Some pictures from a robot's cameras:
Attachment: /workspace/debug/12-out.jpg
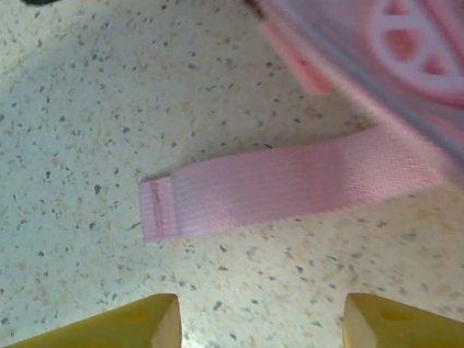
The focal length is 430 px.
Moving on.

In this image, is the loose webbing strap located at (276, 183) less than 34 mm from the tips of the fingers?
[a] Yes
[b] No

[b]

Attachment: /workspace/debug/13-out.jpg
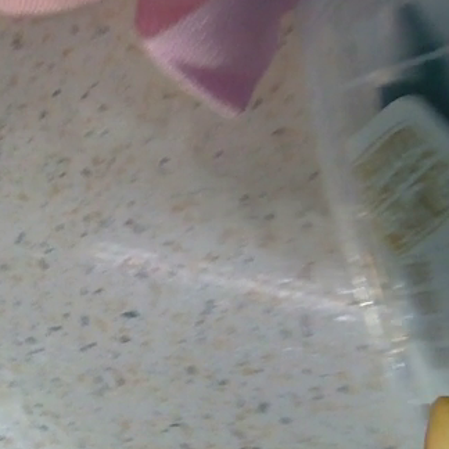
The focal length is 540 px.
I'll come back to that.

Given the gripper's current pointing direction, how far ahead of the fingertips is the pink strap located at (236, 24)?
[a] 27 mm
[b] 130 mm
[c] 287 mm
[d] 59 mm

[d]

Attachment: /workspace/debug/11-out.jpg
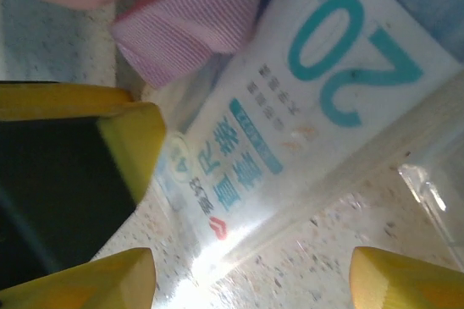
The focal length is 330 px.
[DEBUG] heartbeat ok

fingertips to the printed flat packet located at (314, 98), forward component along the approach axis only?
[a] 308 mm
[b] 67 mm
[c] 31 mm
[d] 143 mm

[c]

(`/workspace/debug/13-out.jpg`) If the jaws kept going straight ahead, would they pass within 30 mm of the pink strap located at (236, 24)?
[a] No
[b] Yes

[a]

